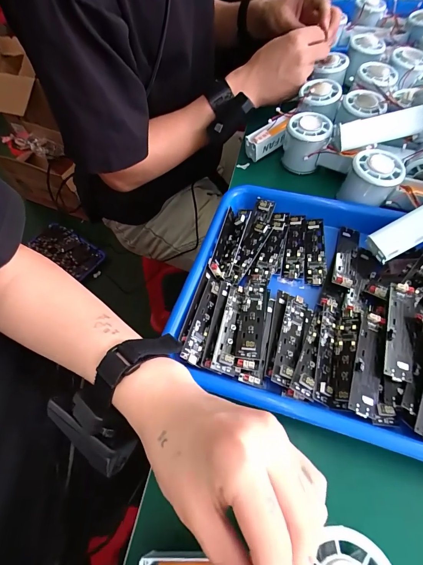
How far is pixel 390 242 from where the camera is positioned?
1.066 feet

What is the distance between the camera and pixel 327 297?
0.316 m

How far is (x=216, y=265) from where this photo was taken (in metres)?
0.331

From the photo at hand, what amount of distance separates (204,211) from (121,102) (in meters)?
0.275

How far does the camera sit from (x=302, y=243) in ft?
1.172

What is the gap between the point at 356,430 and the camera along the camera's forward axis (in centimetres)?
23.5

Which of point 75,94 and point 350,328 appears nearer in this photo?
point 350,328

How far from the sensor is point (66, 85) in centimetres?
35.2

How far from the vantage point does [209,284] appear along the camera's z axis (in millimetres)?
322

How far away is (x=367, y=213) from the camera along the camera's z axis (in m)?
0.358

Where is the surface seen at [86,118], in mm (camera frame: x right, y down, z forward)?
(-156, -204, 383)

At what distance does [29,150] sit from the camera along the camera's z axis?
1.262 m

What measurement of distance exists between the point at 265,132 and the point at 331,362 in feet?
1.080

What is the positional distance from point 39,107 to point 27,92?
0.143 meters

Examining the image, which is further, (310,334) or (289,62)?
(289,62)

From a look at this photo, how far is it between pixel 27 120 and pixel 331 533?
1735 millimetres

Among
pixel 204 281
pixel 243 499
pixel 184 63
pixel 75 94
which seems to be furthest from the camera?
pixel 184 63

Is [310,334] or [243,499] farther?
[310,334]

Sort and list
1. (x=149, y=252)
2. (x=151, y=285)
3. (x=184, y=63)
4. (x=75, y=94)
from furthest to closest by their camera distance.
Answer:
(x=151, y=285) → (x=149, y=252) → (x=184, y=63) → (x=75, y=94)

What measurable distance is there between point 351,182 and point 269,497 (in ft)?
1.109

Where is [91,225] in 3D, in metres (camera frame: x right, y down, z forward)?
(-0.563, -0.266, 1.444)

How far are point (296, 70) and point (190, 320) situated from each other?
15.47 inches

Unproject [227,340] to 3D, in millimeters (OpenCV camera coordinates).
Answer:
(15, 54, 289)
